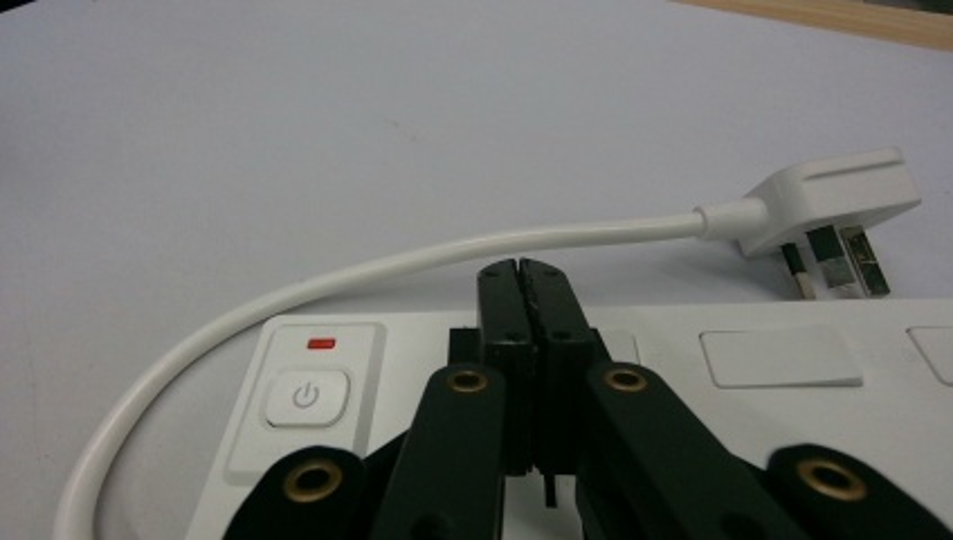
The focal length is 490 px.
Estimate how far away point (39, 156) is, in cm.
23.4
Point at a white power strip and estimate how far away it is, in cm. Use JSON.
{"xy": [826, 374], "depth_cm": 10.0}
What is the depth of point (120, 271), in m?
0.18
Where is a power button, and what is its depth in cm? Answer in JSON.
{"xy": [306, 403], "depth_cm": 10.6}
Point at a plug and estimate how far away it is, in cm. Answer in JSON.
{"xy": [828, 196], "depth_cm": 12.5}
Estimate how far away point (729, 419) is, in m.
0.10
